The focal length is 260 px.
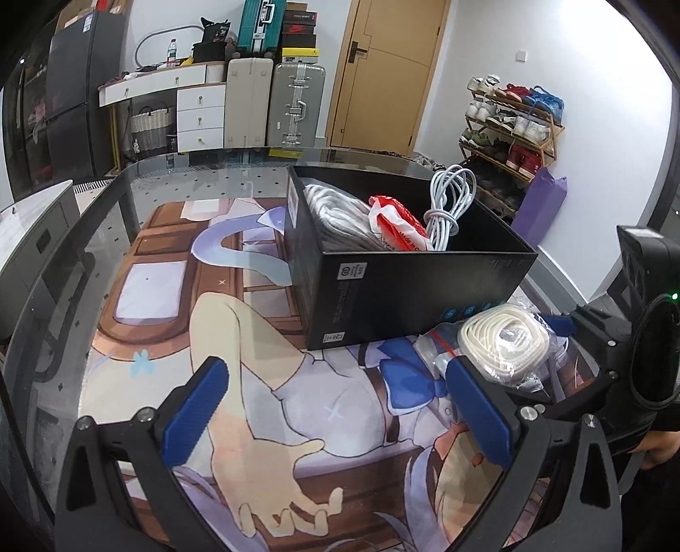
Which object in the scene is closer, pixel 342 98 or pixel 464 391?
pixel 464 391

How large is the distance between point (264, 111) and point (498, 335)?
1.853 metres

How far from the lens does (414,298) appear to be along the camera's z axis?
0.148 metres

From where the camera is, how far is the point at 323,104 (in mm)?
1901

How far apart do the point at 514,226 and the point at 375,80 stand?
1749mm

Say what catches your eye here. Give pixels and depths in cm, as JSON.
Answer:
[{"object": "printed mat", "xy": [264, 382], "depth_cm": 13.6}]

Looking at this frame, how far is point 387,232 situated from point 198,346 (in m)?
0.139

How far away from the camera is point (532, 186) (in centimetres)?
106.0

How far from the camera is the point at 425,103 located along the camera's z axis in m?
2.062

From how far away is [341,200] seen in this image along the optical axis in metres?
0.191

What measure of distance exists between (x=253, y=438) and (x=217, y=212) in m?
0.232

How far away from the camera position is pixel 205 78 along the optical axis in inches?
44.88

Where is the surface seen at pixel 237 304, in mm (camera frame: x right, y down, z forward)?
(-71, 16, 174)

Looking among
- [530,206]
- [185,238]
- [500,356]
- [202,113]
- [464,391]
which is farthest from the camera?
[202,113]

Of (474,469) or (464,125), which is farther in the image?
(464,125)

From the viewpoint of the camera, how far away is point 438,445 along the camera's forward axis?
121 mm

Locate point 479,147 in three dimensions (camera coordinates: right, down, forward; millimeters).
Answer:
(940, -897, 1391)

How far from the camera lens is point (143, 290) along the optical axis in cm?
16.1
